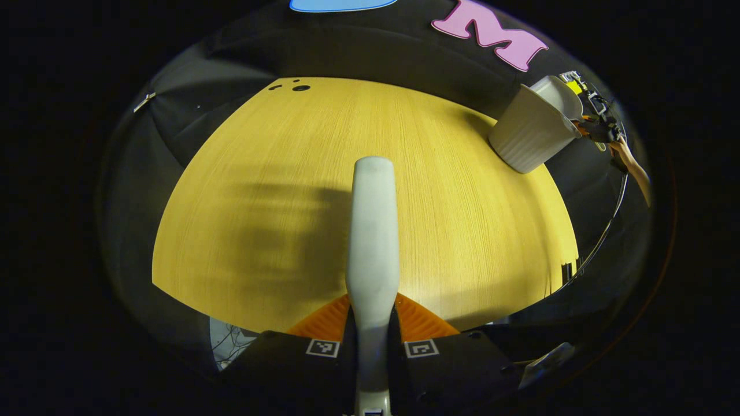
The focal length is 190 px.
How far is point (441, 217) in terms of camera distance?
0.861ft

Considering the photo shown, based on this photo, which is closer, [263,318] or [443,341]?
[443,341]

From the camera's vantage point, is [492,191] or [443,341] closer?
[443,341]

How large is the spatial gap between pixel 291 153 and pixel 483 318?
423 mm

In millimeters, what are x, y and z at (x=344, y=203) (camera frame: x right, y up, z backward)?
(-34, 12, -247)

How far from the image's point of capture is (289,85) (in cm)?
42.7

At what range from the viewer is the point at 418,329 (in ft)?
0.279

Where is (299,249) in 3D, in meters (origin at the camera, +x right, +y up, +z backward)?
(-0.084, -0.052, -0.204)

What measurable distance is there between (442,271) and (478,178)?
235mm

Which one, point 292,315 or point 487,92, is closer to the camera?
point 292,315

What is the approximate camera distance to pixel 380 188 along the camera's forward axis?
0.139m

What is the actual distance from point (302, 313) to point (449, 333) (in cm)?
15.9

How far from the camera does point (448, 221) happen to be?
10.26 inches

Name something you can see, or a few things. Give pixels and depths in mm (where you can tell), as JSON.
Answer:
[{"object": "white garbage bin", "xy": [529, 136]}, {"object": "dustpan", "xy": [558, 92]}, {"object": "wooden table", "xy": [260, 173], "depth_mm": 248}, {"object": "small broom", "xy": [373, 231], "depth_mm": 121}]

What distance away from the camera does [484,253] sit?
0.799 feet

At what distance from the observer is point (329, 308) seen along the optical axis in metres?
0.112

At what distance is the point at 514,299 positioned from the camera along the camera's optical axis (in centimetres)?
20.8

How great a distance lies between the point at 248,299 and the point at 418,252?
0.740 ft
